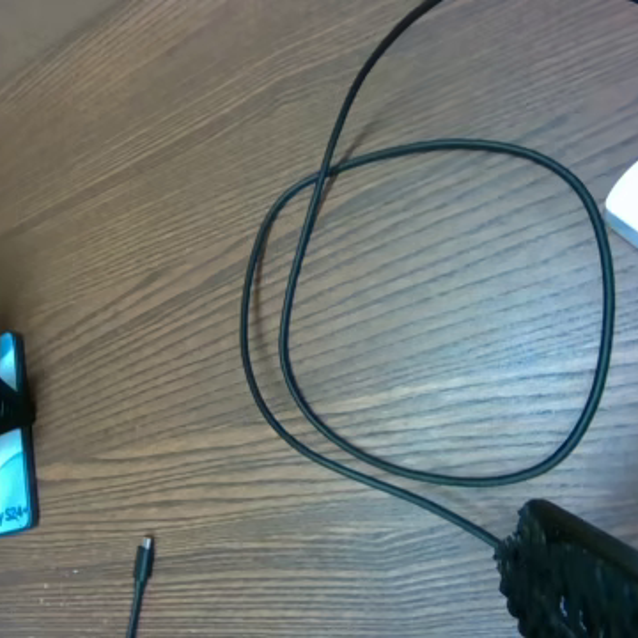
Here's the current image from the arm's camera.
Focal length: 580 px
Tell me whether the jaws would still fall short of the phone @ <0, 481> once pushed 0.48 metres along their axis. (yes/no) -> no
Horizontal alignment with the phone @ <0, 481> requires moving which way, left or right? -> left
